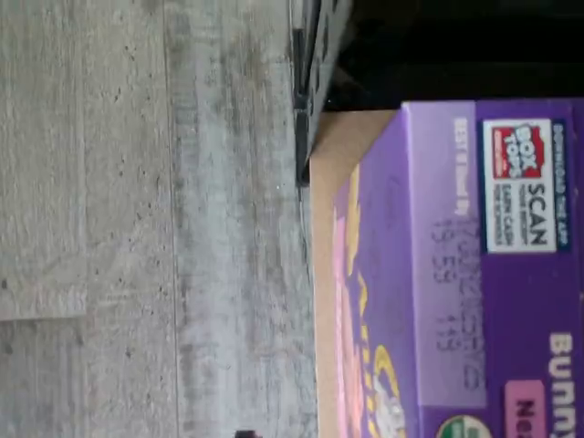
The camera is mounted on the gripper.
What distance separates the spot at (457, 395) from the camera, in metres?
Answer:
Looks like 0.10 metres.
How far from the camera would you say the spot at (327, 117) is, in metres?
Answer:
I'd say 0.31 metres.
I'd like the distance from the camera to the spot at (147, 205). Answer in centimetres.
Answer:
I'd estimate 37 centimetres.
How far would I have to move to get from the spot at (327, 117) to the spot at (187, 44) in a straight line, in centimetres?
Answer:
Looks like 13 centimetres.
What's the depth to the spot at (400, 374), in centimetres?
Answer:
Roughly 12 centimetres from the viewpoint.
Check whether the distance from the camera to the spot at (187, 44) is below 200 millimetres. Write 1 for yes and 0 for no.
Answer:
0
